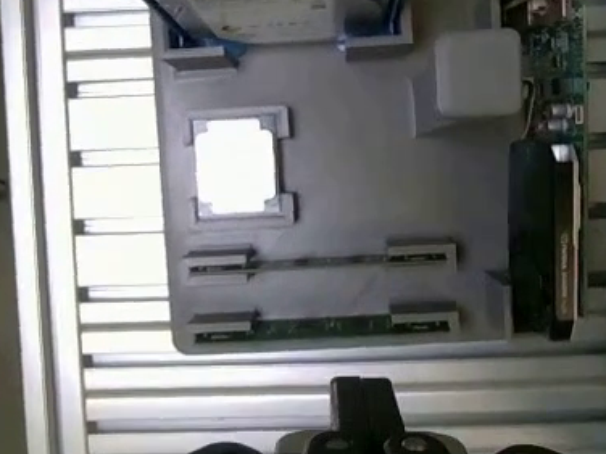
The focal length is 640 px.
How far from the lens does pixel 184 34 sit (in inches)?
12.58

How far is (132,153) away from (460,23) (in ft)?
0.652

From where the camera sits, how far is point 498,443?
0.371 meters

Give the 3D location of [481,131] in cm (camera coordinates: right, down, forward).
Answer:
(9.8, -5.3, 34.6)

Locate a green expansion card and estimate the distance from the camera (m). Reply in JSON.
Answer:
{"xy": [548, 198], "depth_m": 0.280}

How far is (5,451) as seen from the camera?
1306 mm

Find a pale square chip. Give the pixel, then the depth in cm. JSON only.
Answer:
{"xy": [239, 163], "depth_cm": 34.2}

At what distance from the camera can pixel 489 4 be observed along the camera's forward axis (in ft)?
1.020

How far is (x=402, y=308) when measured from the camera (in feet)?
1.141

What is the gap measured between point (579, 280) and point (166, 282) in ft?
0.729

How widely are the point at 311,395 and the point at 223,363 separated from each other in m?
0.055

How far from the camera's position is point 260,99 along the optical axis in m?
0.351

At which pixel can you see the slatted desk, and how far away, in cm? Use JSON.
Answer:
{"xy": [282, 392], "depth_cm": 37.5}

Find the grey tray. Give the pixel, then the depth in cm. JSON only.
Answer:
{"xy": [332, 134], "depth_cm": 35.1}

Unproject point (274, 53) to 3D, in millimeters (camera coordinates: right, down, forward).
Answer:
(-15, -96, 349)

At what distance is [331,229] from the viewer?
35.5cm

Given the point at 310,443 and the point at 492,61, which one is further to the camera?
the point at 492,61

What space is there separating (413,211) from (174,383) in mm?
172

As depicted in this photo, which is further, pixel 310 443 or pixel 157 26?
pixel 157 26

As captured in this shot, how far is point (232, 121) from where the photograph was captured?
1.121 ft

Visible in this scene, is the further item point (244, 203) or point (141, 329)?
point (141, 329)
